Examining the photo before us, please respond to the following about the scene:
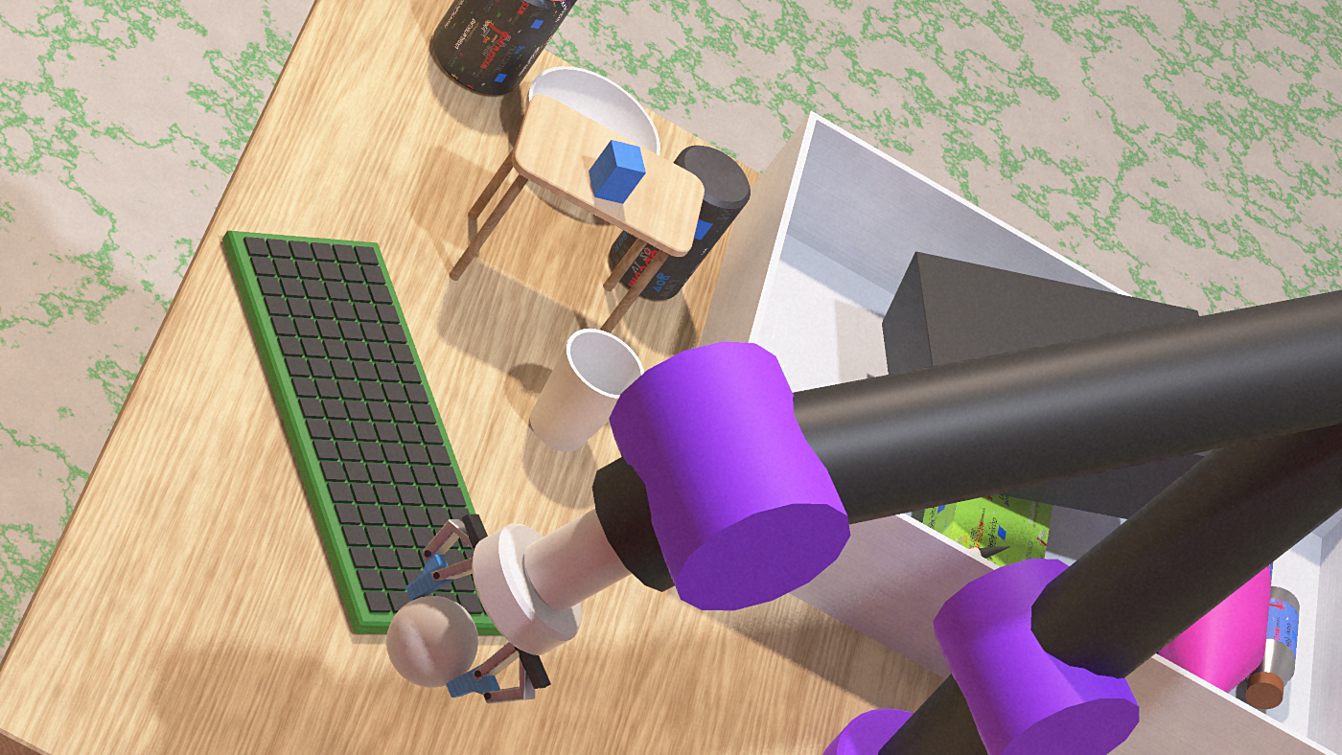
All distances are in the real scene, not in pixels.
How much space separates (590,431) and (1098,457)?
1.999ft

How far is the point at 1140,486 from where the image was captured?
2.913 meters

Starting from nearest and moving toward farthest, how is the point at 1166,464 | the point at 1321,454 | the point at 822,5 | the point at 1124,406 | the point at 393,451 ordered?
the point at 1124,406 < the point at 1321,454 < the point at 393,451 < the point at 1166,464 < the point at 822,5

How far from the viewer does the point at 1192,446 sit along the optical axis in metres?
2.301

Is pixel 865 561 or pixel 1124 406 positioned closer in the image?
pixel 1124 406

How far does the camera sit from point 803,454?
2151mm

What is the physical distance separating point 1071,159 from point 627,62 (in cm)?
68.3

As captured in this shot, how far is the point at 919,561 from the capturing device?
9.117 feet

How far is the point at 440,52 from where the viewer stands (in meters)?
3.013

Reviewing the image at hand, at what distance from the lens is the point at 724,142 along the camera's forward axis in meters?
4.497

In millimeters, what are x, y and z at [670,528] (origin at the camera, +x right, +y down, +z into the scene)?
(0, 88, 2144)

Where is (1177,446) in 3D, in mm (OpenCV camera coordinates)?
(315, 43, 2294)

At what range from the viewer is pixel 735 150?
449.8 cm

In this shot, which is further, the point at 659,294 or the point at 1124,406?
the point at 659,294

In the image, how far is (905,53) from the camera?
4816mm

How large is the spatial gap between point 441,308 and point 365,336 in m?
0.103

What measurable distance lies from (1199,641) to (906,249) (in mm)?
421

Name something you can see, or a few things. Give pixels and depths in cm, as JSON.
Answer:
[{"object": "ball", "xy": [431, 641], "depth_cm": 225.1}, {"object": "bottle", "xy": [1276, 652], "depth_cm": 300.1}]
